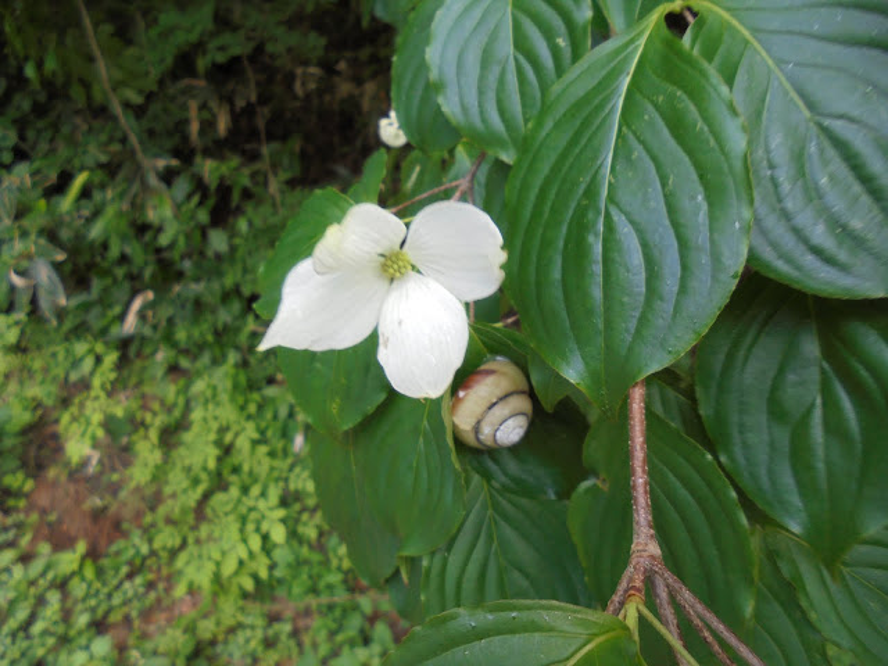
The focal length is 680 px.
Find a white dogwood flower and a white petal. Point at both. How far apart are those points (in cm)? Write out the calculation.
White dogwood flower: at (393, 290), depth ≈ 17.7 cm
White petal: at (325, 310), depth ≈ 16.5 cm
Difference in the image plane ≈ 1.7 cm
Depth difference = 17.7 − 16.5 = 1.2 cm
Total distance = √(difference in the image plane² + depth difference²) = √(1.7² + 1.2²) = 2.1 cm
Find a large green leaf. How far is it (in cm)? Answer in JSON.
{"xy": [627, 212], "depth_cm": 14.6}
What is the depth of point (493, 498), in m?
0.247
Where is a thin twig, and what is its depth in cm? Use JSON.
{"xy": [640, 473], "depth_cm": 16.0}
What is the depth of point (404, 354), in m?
0.167
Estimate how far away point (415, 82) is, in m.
0.223
